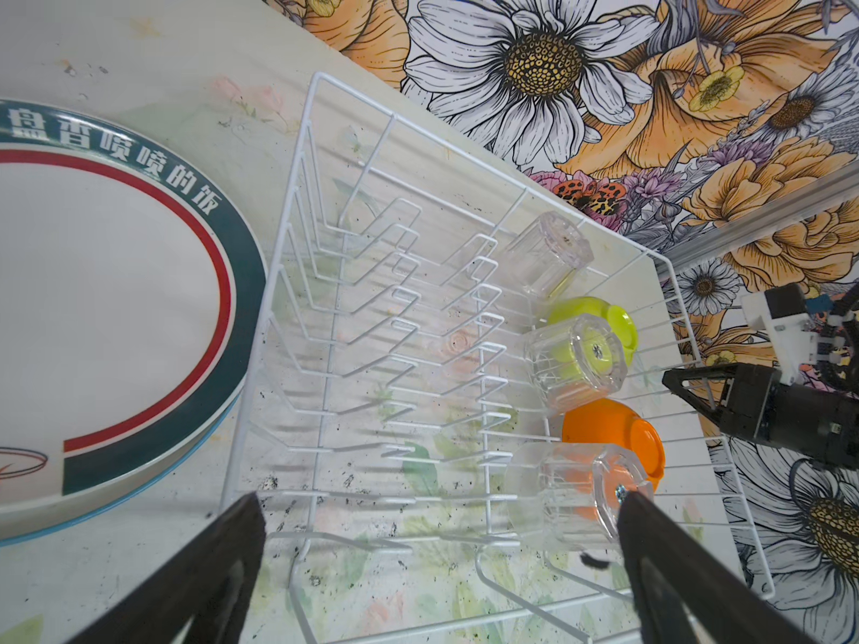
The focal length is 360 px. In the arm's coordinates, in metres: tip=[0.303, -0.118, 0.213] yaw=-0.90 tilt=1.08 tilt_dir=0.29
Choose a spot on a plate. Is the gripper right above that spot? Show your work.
Plate: at (103, 273)
Spot straight below the gripper: (265, 521)
Error right in the picture ≈ -0.122 m
Error up in the picture ≈ 0.124 m
Picture right, in the arm's axes = (cos(yaw), sin(yaw)) = (cos(-0.90), sin(-0.90)) = (0.622, -0.783)
Picture up, in the arm's axes = (-sin(yaw), cos(yaw)) = (0.783, 0.622)
Move = error right × picture right + error up × picture up = -0.122 × (0.622, -0.783) + 0.124 × (0.783, 0.622) = (0.021, 0.173) m
Target = tip + move = (0.303, -0.118) + (0.021, 0.173) = (0.324, 0.055) m
Distance to move = √(0.021² + 0.173²) = 0.174 m
Lined up (within 0.02 m)? 0.174 ≥ 0.02, so no
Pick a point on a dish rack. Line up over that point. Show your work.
Dish rack: at (390, 408)
Spot straight below the gripper: (265, 521)
Error right in the picture ≈ 0.085 m
Error up in the picture ≈ 0.082 m
Picture right, in the arm's axes = (cos(yaw), sin(yaw)) = (cos(-0.90), sin(-0.90)) = (0.622, -0.783)
Picture up, in the arm's axes = (-sin(yaw), cos(yaw)) = (0.783, 0.622)
Move = error right × picture right + error up × picture up = 0.085 × (0.622, -0.783) + 0.082 × (0.783, 0.622) = (0.117, -0.016) m
Target = tip + move = (0.303, -0.118) + (0.117, -0.016) = (0.420, -0.134) m
Distance to move = √(0.117² + (-0.016)²) = 0.118 m
Lined up before the move (within 0.02 m)? 0.118 ≥ 0.02, so no
